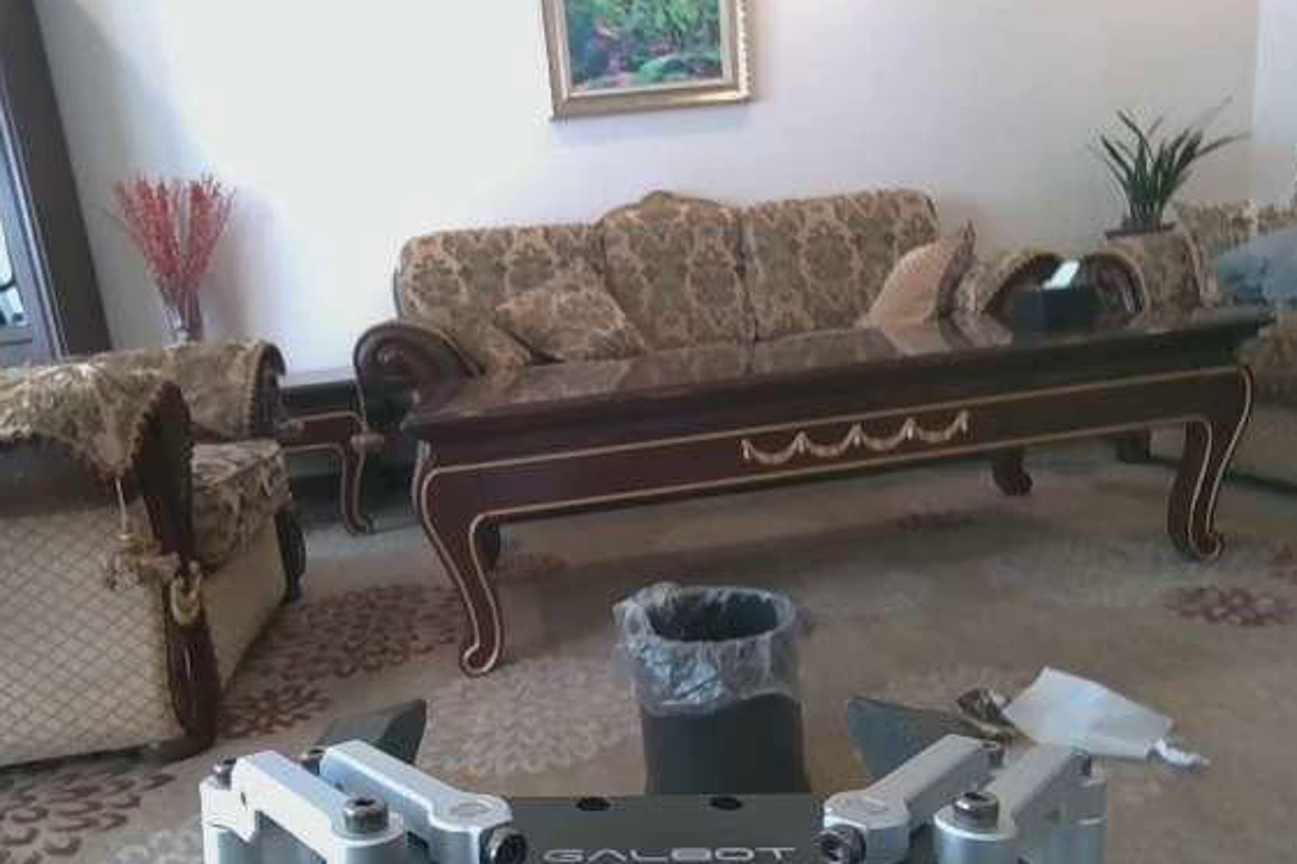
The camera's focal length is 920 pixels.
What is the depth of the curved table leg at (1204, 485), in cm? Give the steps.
Real size ≈ 36.6 cm
Opposite edges: (1191, 556), (1224, 380)
Size in the image = √((1224 - 1191)² + (556 - 380)²) = 179 px
Distance from the camera = focal length × real size / size in the image = 920 × 36.6 / 179 = 188.1 cm
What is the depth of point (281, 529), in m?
2.255
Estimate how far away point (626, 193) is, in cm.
361.4
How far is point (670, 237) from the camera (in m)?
3.387
